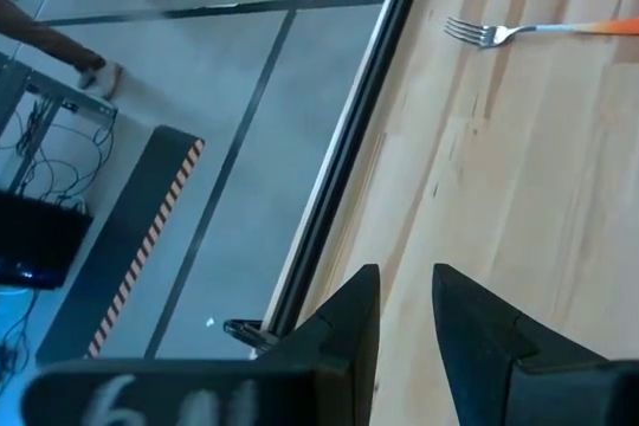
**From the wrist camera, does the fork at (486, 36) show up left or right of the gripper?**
Going by the photo, right.

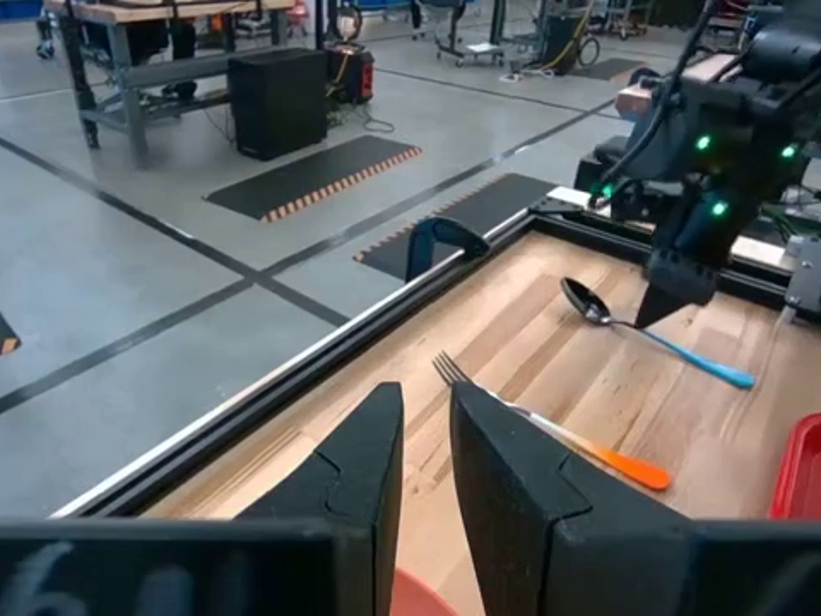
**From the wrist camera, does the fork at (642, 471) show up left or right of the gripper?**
Going by the photo, right.

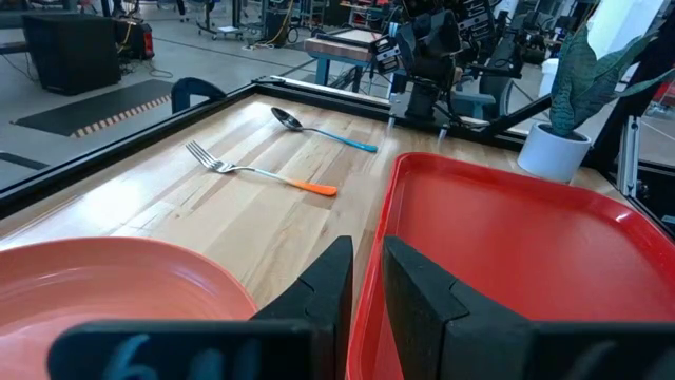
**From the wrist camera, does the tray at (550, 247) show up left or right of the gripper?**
Going by the photo, right.

